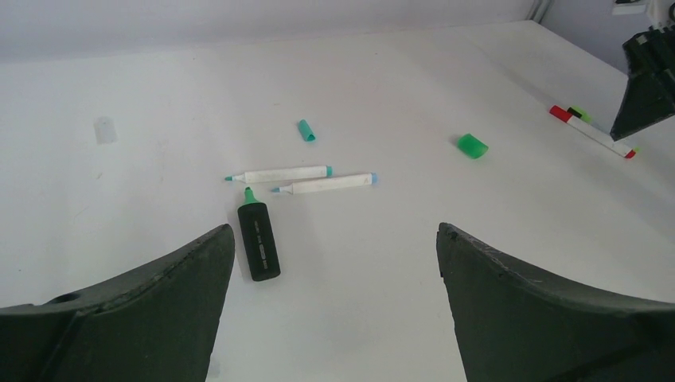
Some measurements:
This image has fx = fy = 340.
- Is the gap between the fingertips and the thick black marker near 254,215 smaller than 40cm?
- Yes
